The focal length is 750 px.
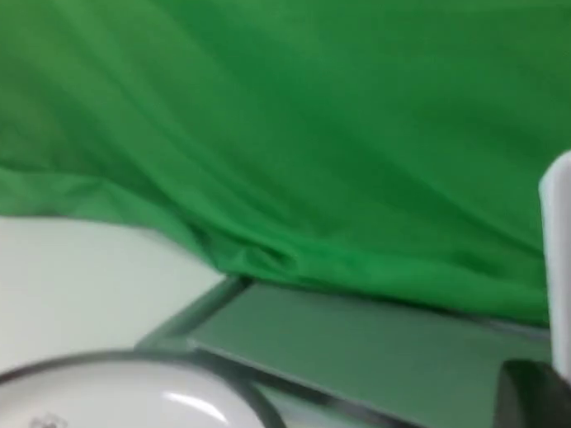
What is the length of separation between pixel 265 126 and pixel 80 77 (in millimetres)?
168

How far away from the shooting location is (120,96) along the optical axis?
0.522m

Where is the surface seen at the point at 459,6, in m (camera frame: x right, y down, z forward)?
(0.082, -0.098, 0.353)

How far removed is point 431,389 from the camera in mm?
340

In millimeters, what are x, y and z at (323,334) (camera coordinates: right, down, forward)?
(20, 63, 389)

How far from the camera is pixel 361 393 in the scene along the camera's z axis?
343 mm

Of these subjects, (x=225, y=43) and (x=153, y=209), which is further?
(x=153, y=209)

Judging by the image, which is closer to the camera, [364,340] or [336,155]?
[364,340]

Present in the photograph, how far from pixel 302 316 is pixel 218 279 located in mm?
77

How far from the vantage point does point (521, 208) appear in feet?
1.201

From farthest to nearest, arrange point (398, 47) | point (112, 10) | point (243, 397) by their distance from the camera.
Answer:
point (112, 10) > point (398, 47) > point (243, 397)

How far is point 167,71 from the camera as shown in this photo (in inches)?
19.00

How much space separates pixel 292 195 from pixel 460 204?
11.1cm

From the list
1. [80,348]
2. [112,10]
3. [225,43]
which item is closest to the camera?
[80,348]

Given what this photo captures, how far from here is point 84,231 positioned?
55.0 cm

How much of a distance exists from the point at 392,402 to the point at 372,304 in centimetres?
8.2

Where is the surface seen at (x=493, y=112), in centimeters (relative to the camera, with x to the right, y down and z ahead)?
(10.1, -4.9, 36.0)

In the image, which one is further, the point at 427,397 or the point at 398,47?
the point at 398,47

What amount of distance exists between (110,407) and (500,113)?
230 millimetres

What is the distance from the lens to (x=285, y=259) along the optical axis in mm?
448

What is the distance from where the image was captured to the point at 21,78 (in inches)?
23.06

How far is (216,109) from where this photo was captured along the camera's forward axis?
468mm

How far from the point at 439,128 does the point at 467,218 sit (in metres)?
0.050
